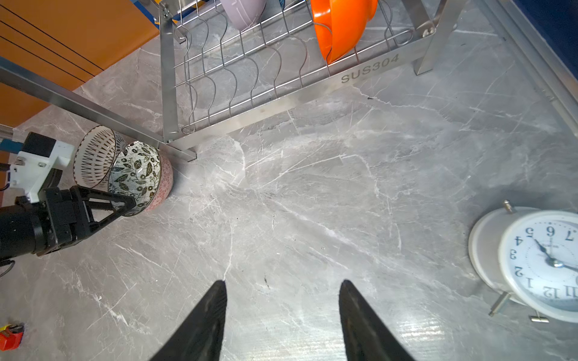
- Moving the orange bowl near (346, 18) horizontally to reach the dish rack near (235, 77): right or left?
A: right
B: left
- B
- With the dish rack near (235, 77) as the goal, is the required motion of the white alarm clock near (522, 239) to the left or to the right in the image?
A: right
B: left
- B
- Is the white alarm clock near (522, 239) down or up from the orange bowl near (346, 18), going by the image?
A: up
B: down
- B
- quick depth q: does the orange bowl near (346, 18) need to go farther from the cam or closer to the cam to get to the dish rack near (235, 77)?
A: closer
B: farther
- B
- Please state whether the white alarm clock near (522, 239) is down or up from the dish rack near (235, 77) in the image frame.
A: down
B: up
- A
